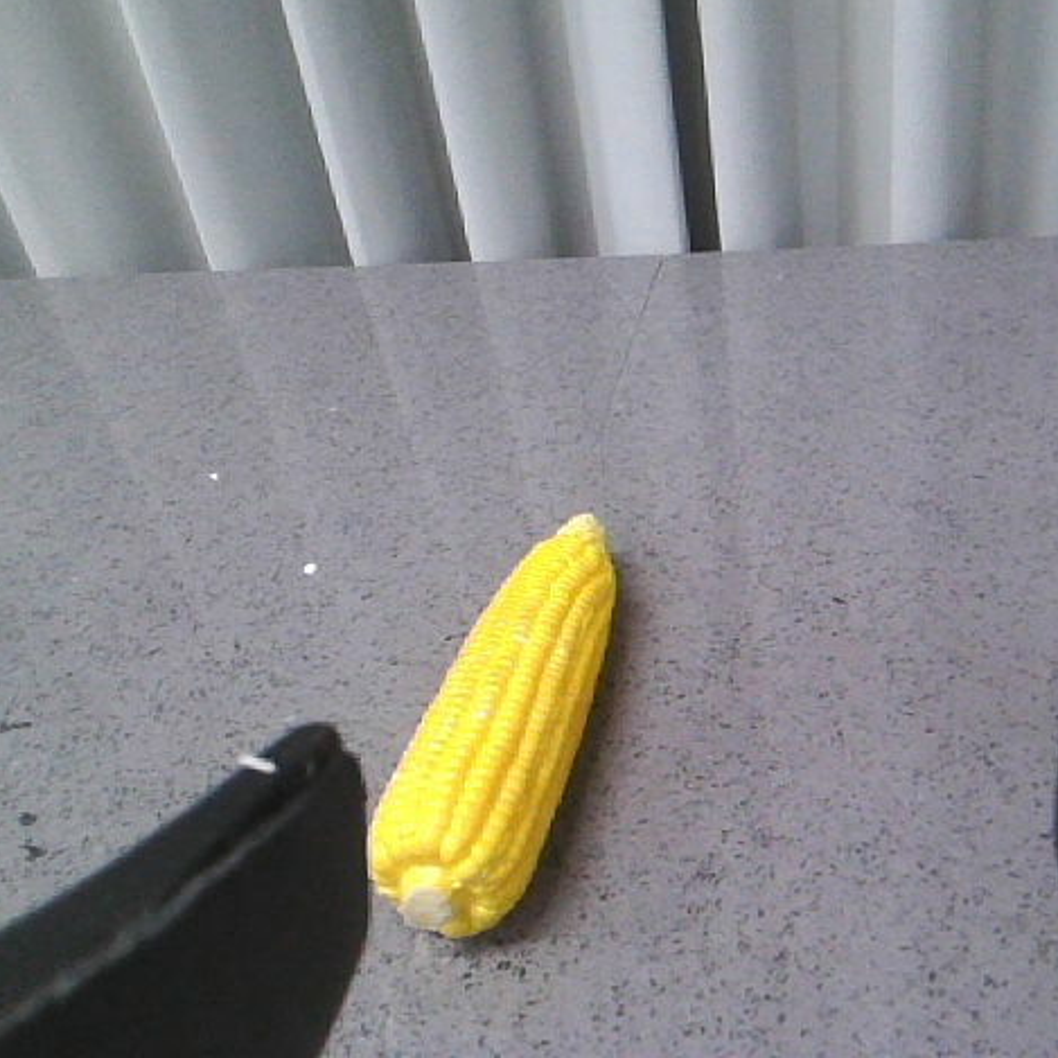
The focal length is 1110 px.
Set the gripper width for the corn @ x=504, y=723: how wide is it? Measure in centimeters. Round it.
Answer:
5 cm
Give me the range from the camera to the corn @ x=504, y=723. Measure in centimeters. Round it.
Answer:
34 cm
